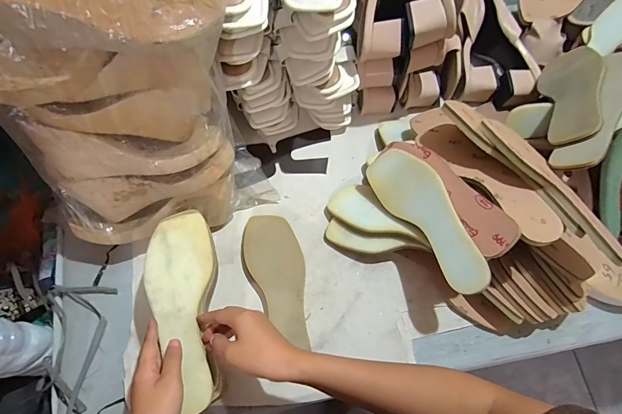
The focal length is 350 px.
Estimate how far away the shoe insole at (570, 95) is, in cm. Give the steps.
Edge pixels: (572, 49), (572, 143)
Real size ~ 14.0 cm
Size in pixels = 143 - 49 = 94 px
Depth = focal length * real size / size in pixels = 350 * 14.0 / 94 = 52.1 cm
